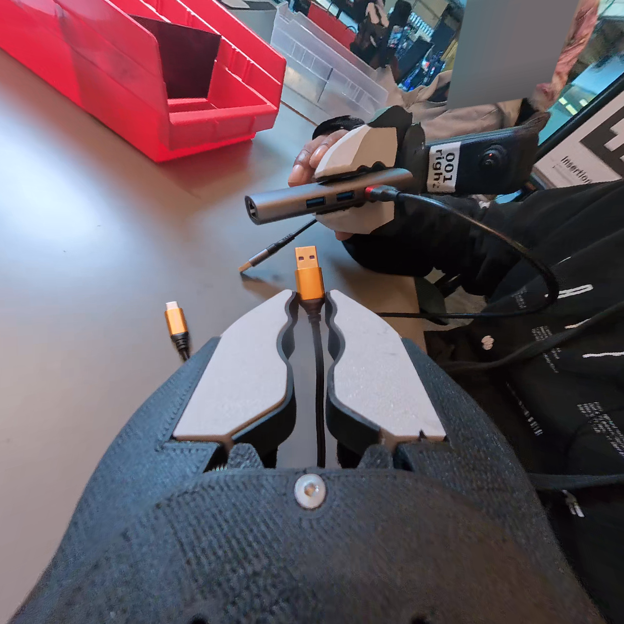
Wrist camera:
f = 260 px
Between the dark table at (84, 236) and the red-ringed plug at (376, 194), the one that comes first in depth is the red-ringed plug.
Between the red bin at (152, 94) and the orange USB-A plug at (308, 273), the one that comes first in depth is the orange USB-A plug.
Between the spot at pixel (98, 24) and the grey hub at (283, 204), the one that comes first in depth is the grey hub at (283, 204).
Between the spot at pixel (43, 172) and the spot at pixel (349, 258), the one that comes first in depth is the spot at pixel (43, 172).
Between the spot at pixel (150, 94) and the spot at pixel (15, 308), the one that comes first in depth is the spot at pixel (15, 308).
